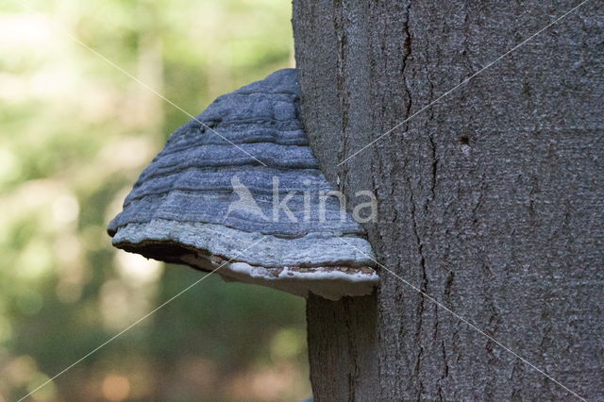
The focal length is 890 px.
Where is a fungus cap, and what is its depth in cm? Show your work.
Position in the image: (247, 199)
Edges: (157, 156), (372, 261)
Size in pixels = √((372 - 157)² + (261 - 156)²) = 239 px
Actual size ≈ 17.0 cm
Distance = focal length × actual size / size in pixels = 890 × 17.0 / 239 = 63.3 cm
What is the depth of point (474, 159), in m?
0.564
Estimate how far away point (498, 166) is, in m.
0.561
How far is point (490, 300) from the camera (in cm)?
56.6
